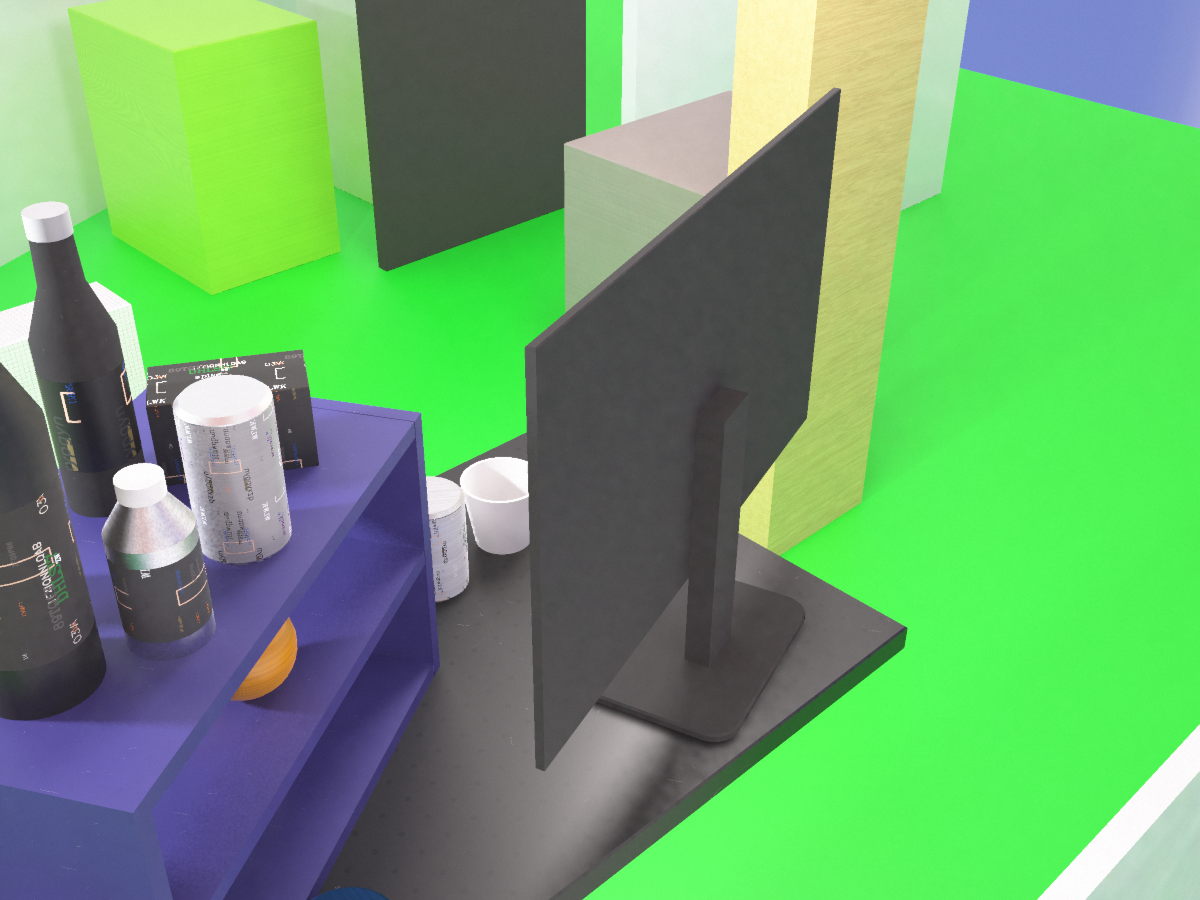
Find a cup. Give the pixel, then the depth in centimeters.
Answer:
(498, 517), 139.6 centimeters

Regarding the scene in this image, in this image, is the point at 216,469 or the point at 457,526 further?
the point at 457,526

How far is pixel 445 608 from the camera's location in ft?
4.45

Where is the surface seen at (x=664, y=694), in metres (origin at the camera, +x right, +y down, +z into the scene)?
(0.059, 0.224, 1.238)

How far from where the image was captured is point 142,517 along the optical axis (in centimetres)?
82.3

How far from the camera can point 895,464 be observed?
10.007ft

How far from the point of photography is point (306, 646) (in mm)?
1082

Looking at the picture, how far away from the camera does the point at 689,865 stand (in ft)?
6.84

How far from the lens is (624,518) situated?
3.427ft

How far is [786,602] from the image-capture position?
1352mm

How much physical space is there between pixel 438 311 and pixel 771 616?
2489 millimetres

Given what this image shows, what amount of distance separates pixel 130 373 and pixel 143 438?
1.65 metres

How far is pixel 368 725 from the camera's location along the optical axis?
1194 millimetres

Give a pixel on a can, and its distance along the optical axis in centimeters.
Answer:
(233, 468), 90.7 centimeters

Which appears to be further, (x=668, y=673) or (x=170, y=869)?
(x=668, y=673)

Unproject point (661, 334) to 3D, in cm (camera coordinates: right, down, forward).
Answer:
(4.6, -8.7, 101.7)

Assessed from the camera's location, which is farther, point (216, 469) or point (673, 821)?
point (673, 821)

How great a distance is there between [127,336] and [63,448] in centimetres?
173.3

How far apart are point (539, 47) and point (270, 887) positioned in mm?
3297
